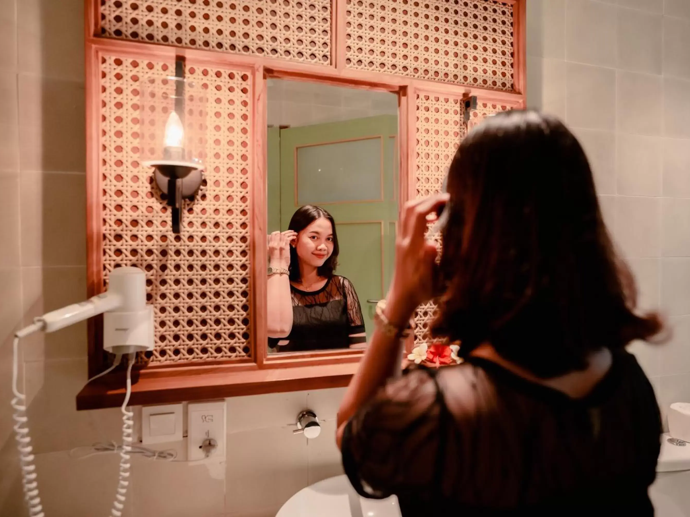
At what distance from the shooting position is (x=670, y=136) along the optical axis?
4.43 ft

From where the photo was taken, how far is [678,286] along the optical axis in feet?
4.50

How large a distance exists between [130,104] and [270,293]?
1.58 ft

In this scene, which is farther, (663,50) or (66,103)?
(663,50)

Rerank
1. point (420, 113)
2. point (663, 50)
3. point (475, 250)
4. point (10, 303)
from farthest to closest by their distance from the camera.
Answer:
point (663, 50)
point (420, 113)
point (10, 303)
point (475, 250)

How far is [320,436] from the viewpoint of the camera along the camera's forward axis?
104 cm

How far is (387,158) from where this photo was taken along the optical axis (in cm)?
107

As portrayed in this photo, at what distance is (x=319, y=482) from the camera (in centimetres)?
99

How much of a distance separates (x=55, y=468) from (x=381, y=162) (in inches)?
38.0

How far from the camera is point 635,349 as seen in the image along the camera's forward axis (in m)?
1.32

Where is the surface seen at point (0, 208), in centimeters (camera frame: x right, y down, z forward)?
(-66, -10, 84)

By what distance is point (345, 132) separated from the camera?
105 centimetres

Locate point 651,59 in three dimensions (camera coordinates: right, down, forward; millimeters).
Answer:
(949, -618, 1330)

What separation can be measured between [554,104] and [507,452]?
1.09 m

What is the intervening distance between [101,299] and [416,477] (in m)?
0.62

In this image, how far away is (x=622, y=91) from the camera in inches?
51.2

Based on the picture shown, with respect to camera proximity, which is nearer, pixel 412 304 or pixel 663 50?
pixel 412 304

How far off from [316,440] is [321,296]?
343 mm

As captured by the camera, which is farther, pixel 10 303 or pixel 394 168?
pixel 394 168

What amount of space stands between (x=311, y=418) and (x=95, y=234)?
0.59 m

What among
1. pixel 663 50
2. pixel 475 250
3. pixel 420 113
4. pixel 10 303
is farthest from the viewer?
pixel 663 50

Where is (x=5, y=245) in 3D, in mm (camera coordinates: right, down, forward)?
(-659, -24, 847)

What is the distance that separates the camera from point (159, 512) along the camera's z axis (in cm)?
94
